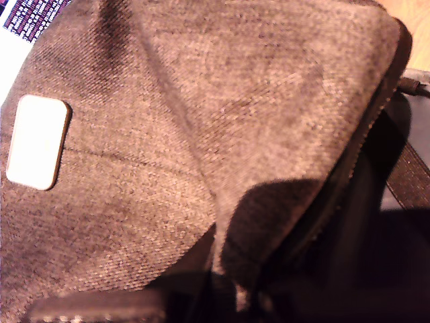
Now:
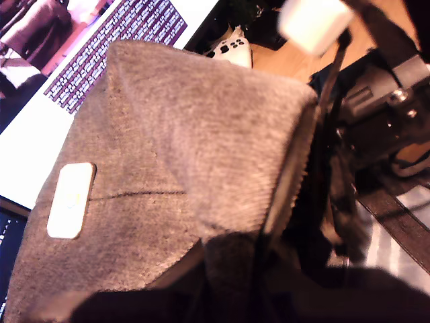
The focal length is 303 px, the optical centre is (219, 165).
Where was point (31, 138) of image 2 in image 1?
[2, 80]
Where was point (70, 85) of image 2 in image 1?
[32, 15]
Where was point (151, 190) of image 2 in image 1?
moved
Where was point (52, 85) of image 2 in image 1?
[11, 16]
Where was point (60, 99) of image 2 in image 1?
[24, 32]
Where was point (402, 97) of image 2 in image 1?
out of view
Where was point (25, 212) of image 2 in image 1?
hidden
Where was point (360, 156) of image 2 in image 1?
moved
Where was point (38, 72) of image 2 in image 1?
out of view
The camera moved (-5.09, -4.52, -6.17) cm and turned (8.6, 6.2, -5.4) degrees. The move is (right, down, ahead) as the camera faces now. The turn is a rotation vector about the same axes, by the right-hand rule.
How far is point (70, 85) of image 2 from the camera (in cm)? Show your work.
Same point in image 1: (32, 15)
Lens distortion: small
Without the rotation = (32, 15) rotated by (-8.6, -6.2, 5.4) degrees = (11, 42)
Disparity in x = 11 - 70 = -59 px
Pixels from centre = 11 - 219 = -208 px
Depth = (focal length * move right - pixels from centre * move ahead) / disparity = (303 * (-5.09) - (-208) * (-6.17)) / (-59) = (-1542.27 - 1283.36) / (-59) = -2825.63 / (-59) = 47.9 cm
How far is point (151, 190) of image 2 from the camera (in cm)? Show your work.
Same point in image 1: it moved, so can't triangulate
Estimated depth: about 12.7 cm
